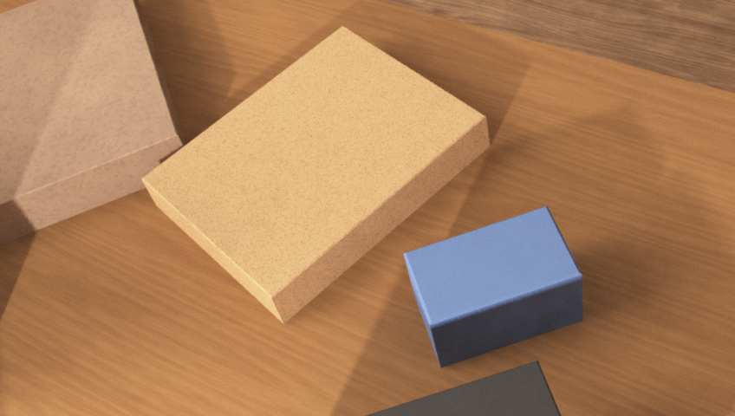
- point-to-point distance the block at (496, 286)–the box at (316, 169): 14.9 centimeters
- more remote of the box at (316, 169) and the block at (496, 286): the box
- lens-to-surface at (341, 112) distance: 63.2 centimeters
